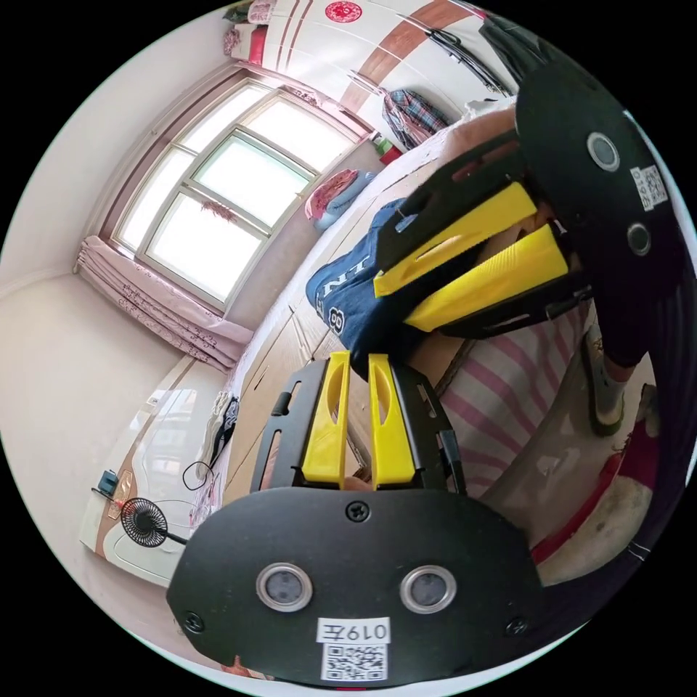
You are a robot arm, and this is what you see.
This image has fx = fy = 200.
Depth to the surface at [316, 234], please. Give it in cm.
Answer:
285 cm
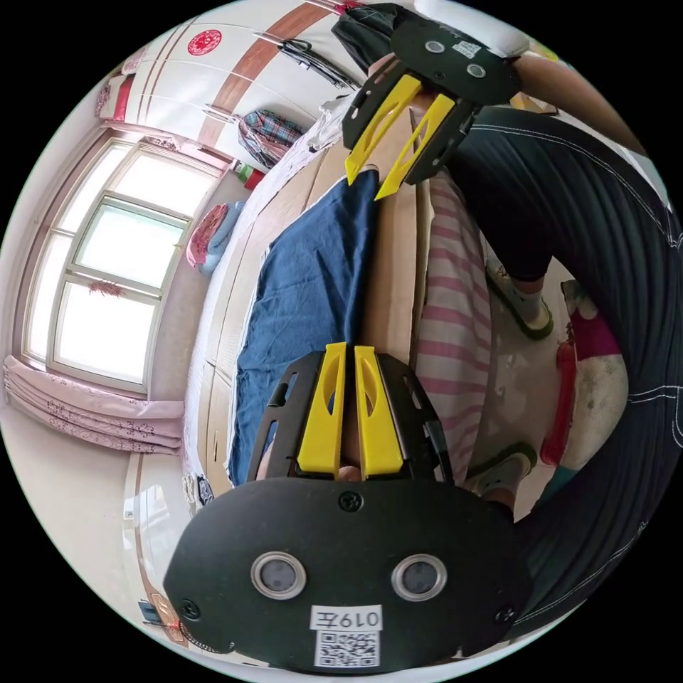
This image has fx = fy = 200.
Depth to the surface at [456, 194], please. Give it in cm.
Answer:
29 cm
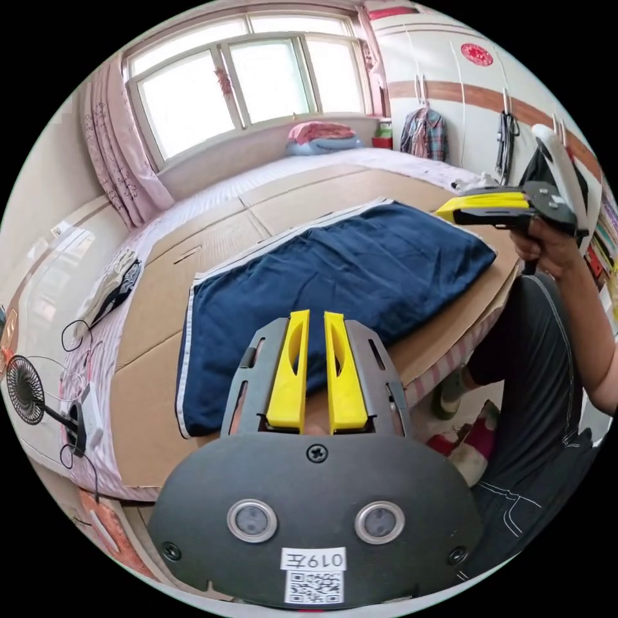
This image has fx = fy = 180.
Depth to the surface at [462, 257], please. Give it in cm.
Answer:
36 cm
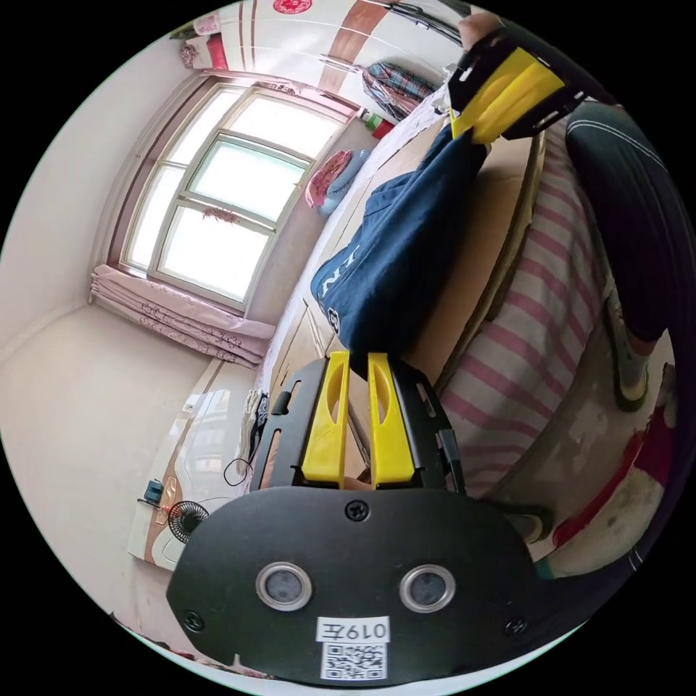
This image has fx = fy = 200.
Depth to the surface at [255, 365], please. Give it in cm.
Answer:
312 cm
